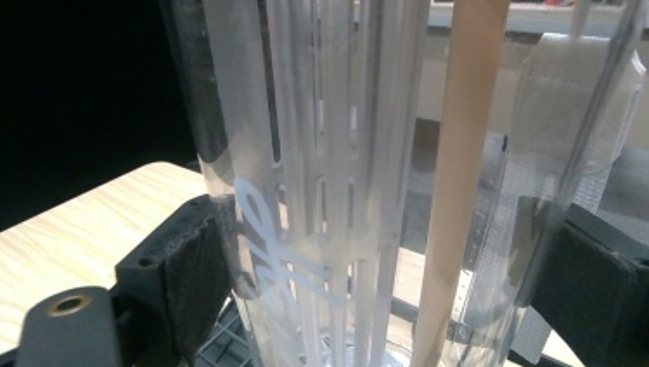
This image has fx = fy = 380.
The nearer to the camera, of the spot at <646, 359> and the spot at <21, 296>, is the spot at <646, 359>.
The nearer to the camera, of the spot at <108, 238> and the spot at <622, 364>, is the spot at <622, 364>.
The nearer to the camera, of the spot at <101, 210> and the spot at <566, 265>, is the spot at <566, 265>.
